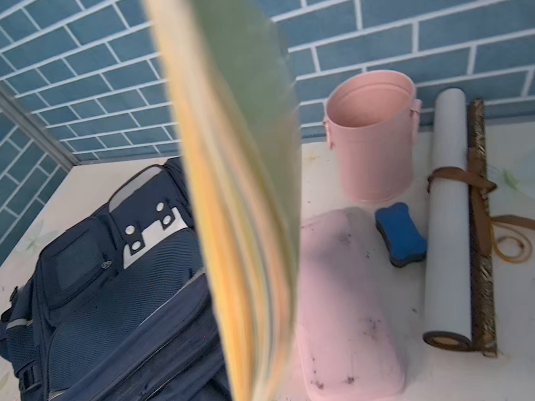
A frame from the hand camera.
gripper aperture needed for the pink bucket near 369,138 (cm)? 10.2 cm
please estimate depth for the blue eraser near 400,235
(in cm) 35.0 cm
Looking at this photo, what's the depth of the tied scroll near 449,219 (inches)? 12.9 in
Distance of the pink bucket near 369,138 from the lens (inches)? 13.2 in
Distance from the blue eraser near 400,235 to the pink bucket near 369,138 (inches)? 4.2 in
